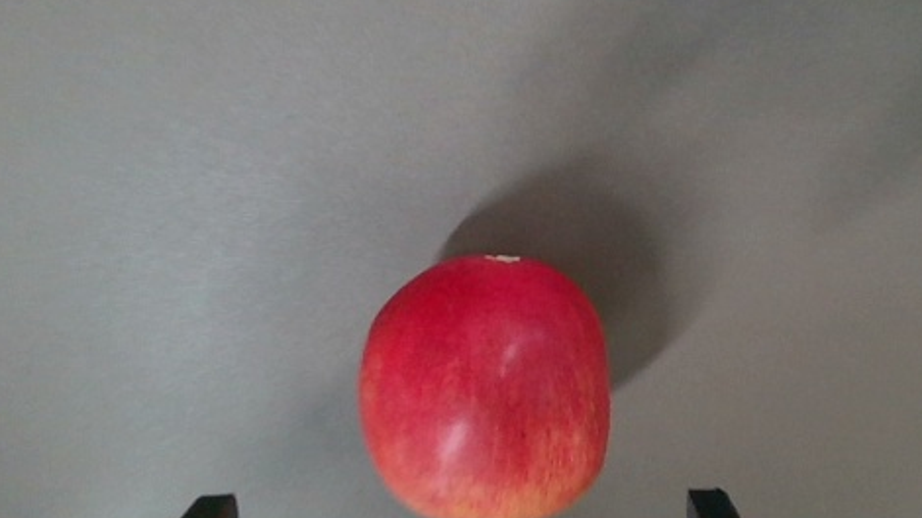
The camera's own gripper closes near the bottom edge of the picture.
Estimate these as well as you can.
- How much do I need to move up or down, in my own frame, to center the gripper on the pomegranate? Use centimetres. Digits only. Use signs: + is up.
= +1.9
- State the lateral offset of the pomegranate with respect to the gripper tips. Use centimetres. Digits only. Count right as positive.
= +0.4
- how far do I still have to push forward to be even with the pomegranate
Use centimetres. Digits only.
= 3.0
